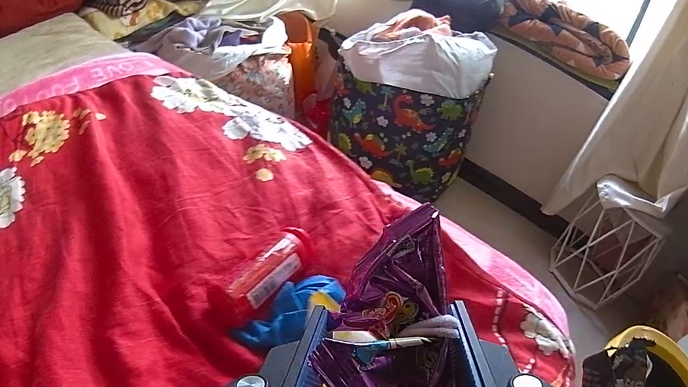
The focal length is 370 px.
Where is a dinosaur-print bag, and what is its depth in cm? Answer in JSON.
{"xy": [409, 138], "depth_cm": 114.3}
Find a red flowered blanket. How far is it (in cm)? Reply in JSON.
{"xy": [77, 215], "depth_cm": 22.5}
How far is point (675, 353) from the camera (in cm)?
33.5
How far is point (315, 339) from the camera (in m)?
0.099
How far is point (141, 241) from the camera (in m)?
0.241
